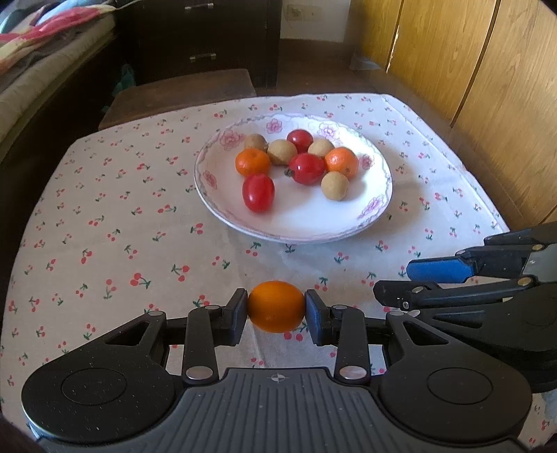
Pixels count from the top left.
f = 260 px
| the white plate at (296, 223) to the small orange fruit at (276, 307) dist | 10.0 cm |
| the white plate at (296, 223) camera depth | 22.1 cm |
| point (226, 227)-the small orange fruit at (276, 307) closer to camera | The small orange fruit at (276, 307) |
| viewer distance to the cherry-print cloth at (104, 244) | 20.3 cm |
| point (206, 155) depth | 23.5 cm |
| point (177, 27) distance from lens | 59.6 cm |
